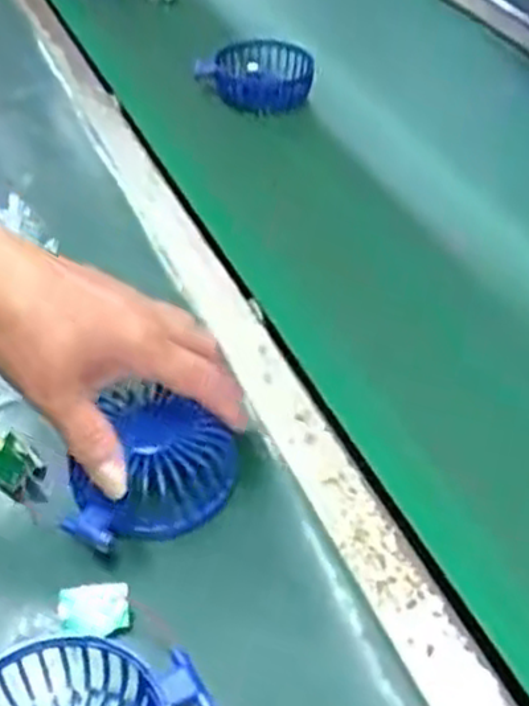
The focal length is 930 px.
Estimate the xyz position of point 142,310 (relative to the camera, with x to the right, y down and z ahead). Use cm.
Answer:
(-5.8, -2.0, 44.7)

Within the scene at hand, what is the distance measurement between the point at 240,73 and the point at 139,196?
19.4cm

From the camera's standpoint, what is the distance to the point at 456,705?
1.315 feet

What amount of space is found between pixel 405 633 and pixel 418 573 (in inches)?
1.39

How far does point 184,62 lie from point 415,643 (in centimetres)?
57.9

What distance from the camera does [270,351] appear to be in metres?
0.57

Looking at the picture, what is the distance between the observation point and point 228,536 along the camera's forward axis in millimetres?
459

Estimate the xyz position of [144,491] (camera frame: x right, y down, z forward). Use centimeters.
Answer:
(-6.0, 6.9, 46.2)

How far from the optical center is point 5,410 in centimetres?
54.5

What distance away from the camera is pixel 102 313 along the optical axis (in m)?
0.43

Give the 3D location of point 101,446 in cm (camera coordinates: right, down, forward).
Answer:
(-7.7, 4.4, 43.8)

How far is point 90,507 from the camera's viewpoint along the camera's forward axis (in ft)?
1.53

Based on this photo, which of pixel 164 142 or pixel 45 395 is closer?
pixel 45 395

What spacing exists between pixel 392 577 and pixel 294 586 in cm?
5.3

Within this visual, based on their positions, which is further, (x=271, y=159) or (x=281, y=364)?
(x=271, y=159)

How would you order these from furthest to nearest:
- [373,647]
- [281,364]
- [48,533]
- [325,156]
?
[325,156], [281,364], [48,533], [373,647]

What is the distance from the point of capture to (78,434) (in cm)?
43.6

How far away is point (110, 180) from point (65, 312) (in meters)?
0.29

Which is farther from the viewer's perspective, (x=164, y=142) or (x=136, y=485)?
(x=164, y=142)

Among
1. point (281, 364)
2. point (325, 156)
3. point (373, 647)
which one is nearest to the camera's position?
point (373, 647)

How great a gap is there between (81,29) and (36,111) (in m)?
0.25

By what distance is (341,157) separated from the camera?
767 millimetres

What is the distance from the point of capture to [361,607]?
426 mm
